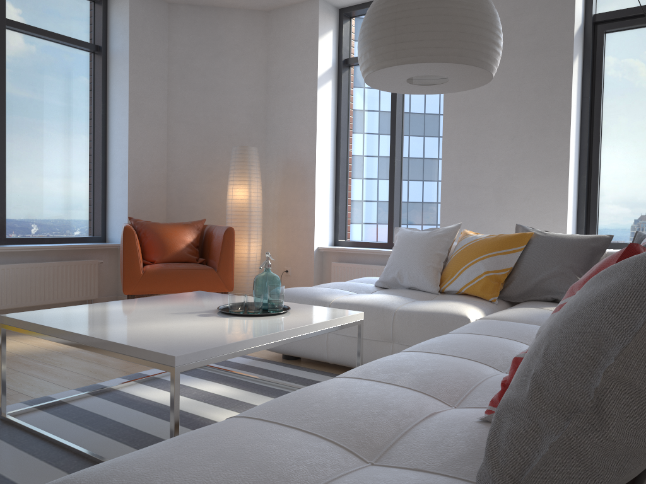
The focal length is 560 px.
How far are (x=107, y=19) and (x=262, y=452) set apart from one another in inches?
214

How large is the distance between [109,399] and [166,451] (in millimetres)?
1741

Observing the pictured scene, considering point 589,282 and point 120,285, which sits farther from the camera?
point 120,285

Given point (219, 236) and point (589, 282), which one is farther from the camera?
point (219, 236)

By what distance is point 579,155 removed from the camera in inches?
172

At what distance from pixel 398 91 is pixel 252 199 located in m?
2.90

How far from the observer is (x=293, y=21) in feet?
18.2

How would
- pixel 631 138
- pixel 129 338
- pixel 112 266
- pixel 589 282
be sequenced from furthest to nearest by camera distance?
pixel 112 266, pixel 631 138, pixel 129 338, pixel 589 282

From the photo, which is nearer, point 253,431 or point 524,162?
point 253,431

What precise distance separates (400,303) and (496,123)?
2102 mm

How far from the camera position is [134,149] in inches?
210

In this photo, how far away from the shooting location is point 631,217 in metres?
4.29

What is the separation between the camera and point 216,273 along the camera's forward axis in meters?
4.56

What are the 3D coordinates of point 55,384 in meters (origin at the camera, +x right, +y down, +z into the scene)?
(-1.35, 0.72, 2.84)

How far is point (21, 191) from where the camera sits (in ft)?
16.2

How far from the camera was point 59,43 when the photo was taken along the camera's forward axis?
5.16 meters

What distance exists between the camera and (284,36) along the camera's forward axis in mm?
5619

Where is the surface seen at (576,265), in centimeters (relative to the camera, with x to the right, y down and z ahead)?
(138, 13, 304)

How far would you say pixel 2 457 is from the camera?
1944 millimetres

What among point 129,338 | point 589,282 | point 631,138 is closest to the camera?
point 589,282

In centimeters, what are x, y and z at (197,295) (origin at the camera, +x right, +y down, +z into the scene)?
(-67, 29, 300)

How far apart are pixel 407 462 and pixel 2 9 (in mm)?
5109

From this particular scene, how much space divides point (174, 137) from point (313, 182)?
1.50 m
